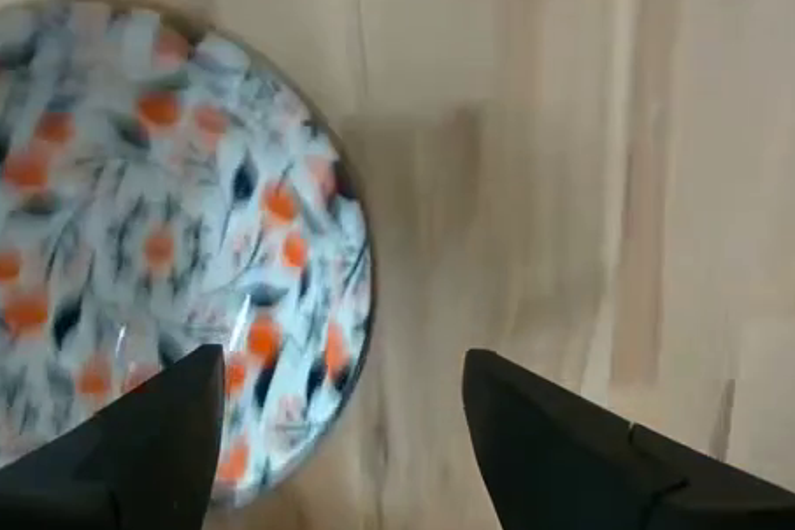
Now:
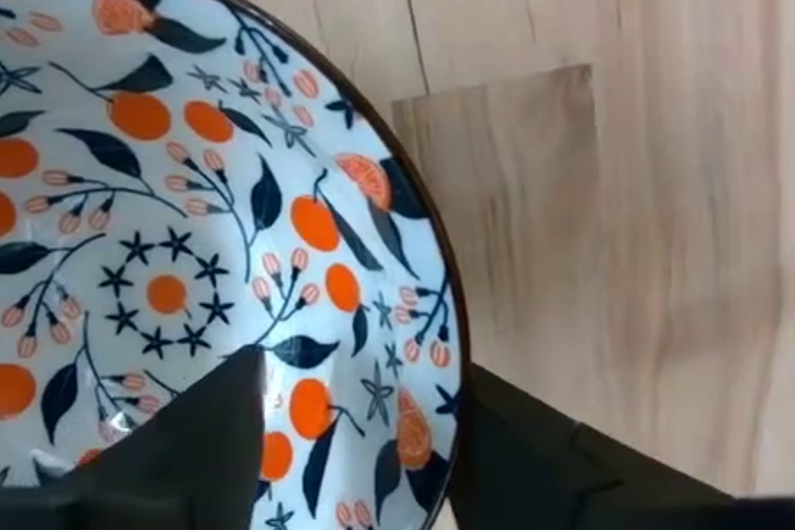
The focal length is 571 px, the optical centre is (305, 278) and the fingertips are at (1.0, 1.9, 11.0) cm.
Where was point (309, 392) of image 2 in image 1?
[265, 323]
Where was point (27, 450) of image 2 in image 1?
[40, 354]
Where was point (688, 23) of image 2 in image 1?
[551, 87]
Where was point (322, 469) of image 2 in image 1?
[270, 376]
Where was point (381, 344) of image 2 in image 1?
[320, 288]
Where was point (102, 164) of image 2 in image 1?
[123, 139]
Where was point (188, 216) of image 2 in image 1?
[183, 185]
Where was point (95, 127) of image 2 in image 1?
[124, 110]
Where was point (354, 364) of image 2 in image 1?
[299, 303]
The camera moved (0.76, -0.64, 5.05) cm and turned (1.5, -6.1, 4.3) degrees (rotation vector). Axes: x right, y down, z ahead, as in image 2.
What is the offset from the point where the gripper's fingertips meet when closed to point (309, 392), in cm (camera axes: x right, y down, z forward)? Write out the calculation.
Match in image 1: (265, 323)
Lens distortion: small
Without the rotation = (265, 323) rotated by (-1.5, 6.1, -4.3) degrees = (330, 339)
Parallax in y = 339 − 392 = -53 px
Pixels from centre = 339 − 278 = 61 px
Depth = (focal length × move down − pixels from centre × move ahead) ÷ parallax = (571 × (-0.64) − 61 × 5.05) ÷ (-53) = (-365.44 − 308.05) ÷ (-53) = -673.49 ÷ (-53) = 12.7 cm
Right of the camera = (x − centre x) × depth ÷ focal length = (309 − 305) × 12.7 ÷ 571 = 0.1 cm
Down from the camera = (y − centre y) × depth ÷ focal length = (392 − 278) × 12.7 ÷ 571 = 2.5 cm
Offset = (right, down, depth) − fingertips = (0.1, 2.5, 12.7) − (1.0, 1.9, 11.0) = (-0.9, 0.6, 1.7) cm
Between the fingers? maybe
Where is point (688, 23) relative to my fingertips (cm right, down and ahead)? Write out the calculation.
Match in image 1: (551, 87)
Lens distortion: small
Without the rotation = (551, 87) rotated by (-1.5, 6.1, -4.3) degrees = (609, 73)
Parallax in x = 609 − 688 = -79 px
Pixels from centre = 609 − 305 = 304 px
Depth = (focal length × move right − pixels from centre × move ahead) ÷ parallax = (571 × 0.76 − 304 × 5.05) ÷ (-79) = (433.96 − 1535.2) ÷ (-79) = -1101.24 ÷ (-79) = 13.9 cm
Right of the camera ≈ 9.5 cm
Down from the camera ≈ -6.3 cm
Offset = (right, down, depth) − fingertips = (9.5, -6.3, 13.9) − (1.0, 1.9, 11.0) = (8.5, -8.2, 2.9) cm
Between the fingers? no
